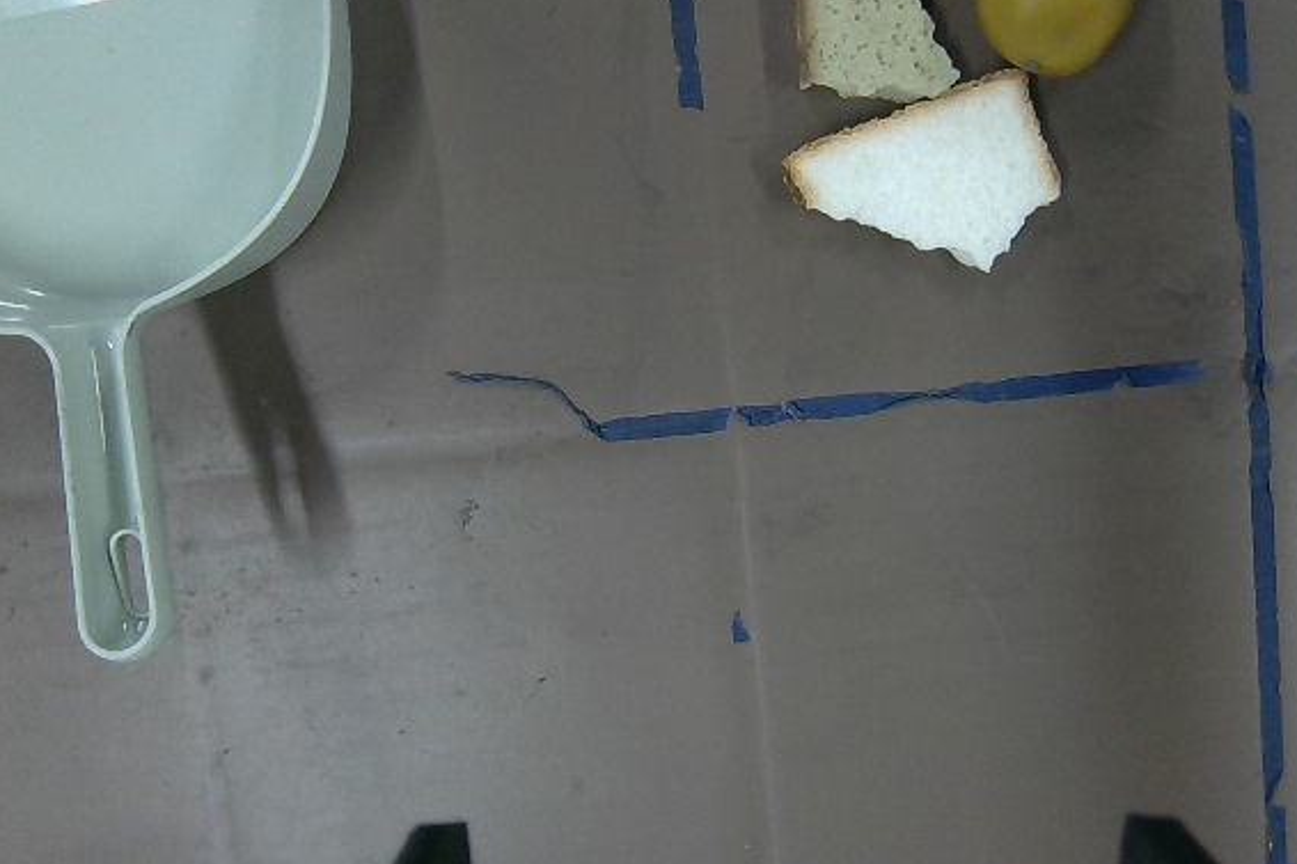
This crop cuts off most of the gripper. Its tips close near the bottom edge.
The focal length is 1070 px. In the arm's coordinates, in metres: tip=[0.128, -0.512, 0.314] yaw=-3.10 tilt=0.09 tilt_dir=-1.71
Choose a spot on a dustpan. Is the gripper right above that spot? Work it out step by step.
Dustpan: at (166, 65)
Where the gripper would land: (731, 570)
Offset right in the image ≈ -0.236 m
Offset up in the image ≈ 0.224 m
Image right, in the arm's axes = (cos(yaw), sin(yaw)) = (cos(-3.10), sin(-3.10)) = (-0.999, -0.042)
Image up, in the arm's axes = (-sin(yaw), cos(yaw)) = (0.042, -0.999)
Move = offset right * image right + offset up * image up = -0.236 * (-0.999, -0.042) + 0.224 * (0.042, -0.999) = (0.245, -0.214) m
Target = tip + move = (0.128, -0.512) + (0.245, -0.214) = (0.373, -0.726) m
Distance to move = sqrt(0.245^2 + (-0.214)^2) = 0.325 m
Lined up (within 0.02 m)? 0.325 >= 0.02, so no
